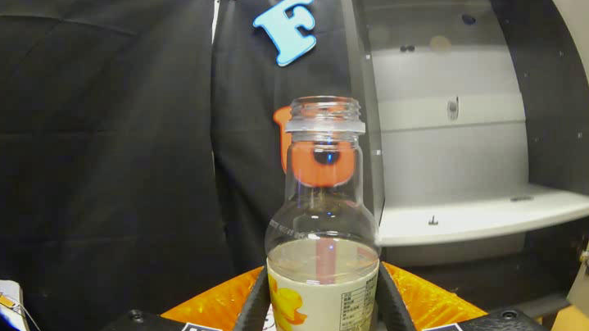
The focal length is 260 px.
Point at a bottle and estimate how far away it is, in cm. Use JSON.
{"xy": [320, 238], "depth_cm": 10.5}
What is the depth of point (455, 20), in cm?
49.5
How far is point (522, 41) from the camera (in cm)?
38.6
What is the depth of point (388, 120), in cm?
51.8
